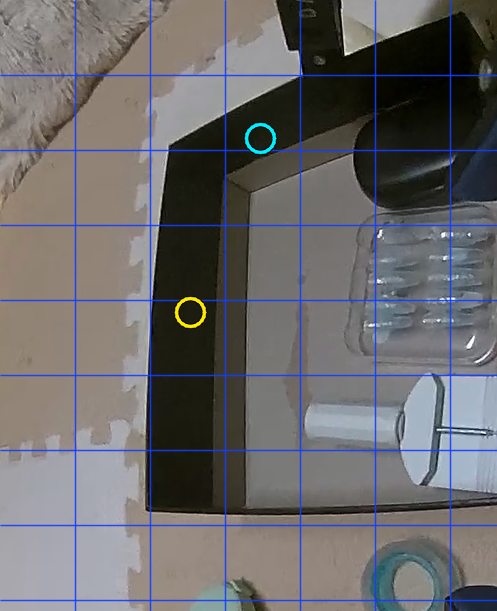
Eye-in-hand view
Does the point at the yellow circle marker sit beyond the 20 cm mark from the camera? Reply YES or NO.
YES.

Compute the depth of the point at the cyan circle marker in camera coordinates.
Approximately 31.3 cm.

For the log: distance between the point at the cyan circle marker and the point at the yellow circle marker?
Approximately 10.3 cm.

